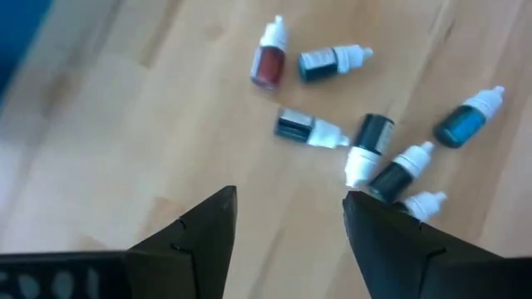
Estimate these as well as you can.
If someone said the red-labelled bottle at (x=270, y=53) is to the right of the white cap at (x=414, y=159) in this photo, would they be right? No.
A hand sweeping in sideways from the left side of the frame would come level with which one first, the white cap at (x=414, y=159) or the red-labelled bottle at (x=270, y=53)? The red-labelled bottle.
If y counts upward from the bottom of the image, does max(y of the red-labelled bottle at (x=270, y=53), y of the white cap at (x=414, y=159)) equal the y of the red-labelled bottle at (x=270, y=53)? Yes.
